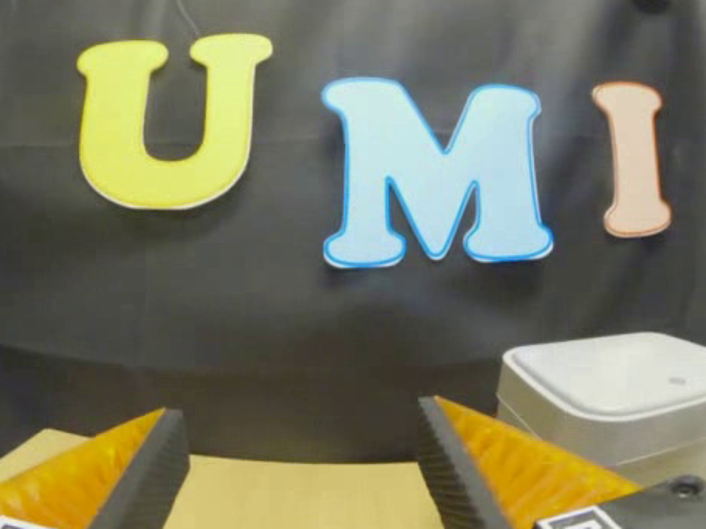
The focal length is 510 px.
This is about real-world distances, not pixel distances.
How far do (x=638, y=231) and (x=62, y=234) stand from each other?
3.415 ft

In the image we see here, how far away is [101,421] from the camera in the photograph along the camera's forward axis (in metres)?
0.774

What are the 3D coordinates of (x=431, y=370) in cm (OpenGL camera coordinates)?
(13.5, -20.7, -82.3)

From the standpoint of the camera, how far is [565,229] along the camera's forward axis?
0.827 meters

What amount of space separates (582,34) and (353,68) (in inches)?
18.69

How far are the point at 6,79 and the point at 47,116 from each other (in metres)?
0.135

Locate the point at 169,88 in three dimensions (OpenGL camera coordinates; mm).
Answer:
(-302, 326, -728)

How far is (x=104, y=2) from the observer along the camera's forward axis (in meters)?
0.692

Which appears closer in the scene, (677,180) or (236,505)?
(236,505)

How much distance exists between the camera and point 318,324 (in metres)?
0.788

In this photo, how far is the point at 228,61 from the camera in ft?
2.387

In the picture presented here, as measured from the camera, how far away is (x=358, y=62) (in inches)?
30.14

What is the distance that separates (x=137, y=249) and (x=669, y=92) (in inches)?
43.35

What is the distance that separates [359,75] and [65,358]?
29.92 inches

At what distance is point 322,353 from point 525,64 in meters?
0.682

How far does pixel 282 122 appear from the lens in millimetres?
748

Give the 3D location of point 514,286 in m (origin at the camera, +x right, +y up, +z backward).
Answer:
(0.281, -0.050, -0.829)

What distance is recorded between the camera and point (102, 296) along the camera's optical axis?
2.433 ft

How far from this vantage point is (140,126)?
2.365 ft
